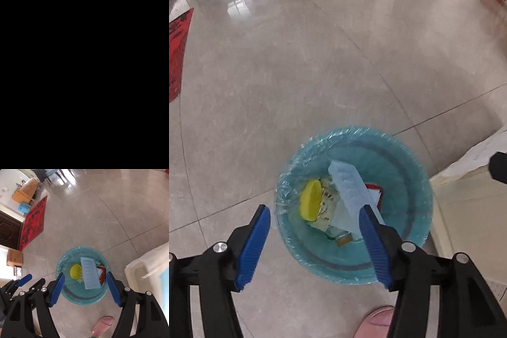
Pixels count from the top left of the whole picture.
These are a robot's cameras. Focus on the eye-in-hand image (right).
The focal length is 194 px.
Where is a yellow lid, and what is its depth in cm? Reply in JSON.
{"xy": [311, 200], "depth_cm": 36.5}
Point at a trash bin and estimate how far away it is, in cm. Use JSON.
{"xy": [411, 169], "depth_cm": 27.8}
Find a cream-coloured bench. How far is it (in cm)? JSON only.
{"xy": [480, 194], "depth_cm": 29.7}
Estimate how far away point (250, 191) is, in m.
0.53
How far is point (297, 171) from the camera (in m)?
0.29
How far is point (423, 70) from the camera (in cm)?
59.9
